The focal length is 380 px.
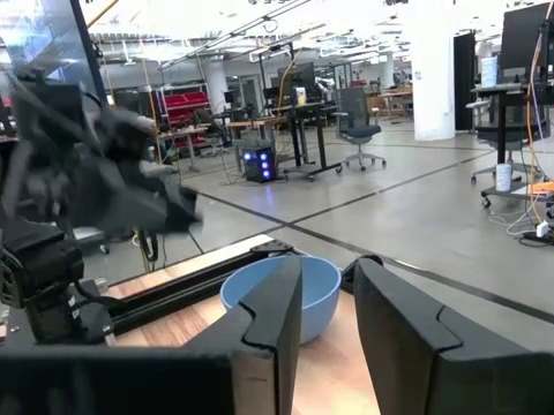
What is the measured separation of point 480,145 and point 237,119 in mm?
3625

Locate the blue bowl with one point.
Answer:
(234, 293)

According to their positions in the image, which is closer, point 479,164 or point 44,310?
point 44,310

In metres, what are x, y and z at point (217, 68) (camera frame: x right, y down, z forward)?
(-0.877, -2.075, 5.640)

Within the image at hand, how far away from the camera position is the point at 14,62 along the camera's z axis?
3.976 feet

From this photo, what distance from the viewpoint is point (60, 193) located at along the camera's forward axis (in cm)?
30.5

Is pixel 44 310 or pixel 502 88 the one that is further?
pixel 502 88

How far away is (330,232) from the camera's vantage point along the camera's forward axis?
3168 millimetres

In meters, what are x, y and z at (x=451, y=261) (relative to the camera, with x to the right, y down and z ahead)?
(1.146, 0.351, 2.394)

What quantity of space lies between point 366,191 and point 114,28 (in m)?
4.152

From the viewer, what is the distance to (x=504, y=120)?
3.024 metres

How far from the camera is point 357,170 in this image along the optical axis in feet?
16.386

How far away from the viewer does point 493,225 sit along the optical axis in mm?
2799

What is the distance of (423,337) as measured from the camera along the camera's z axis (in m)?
0.061

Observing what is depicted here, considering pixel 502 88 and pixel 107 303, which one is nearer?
pixel 107 303

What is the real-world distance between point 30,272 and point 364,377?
1.309ft

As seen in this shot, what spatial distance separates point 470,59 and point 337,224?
4.090m

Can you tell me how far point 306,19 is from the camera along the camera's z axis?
561.9 cm
